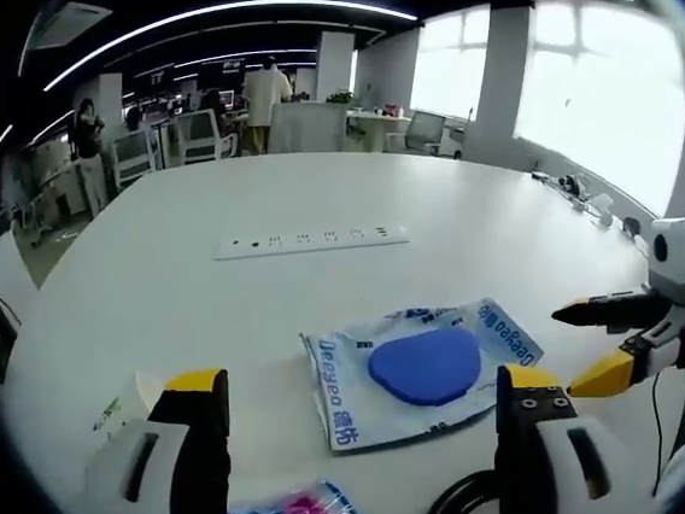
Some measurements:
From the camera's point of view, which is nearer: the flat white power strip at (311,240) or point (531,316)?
point (531,316)

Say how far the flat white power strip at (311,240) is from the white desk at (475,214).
approximately 371 millimetres

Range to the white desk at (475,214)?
approximately 506 millimetres

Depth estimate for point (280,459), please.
approximately 139 millimetres

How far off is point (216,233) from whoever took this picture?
approximately 385 millimetres

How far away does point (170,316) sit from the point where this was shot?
approximately 238 millimetres

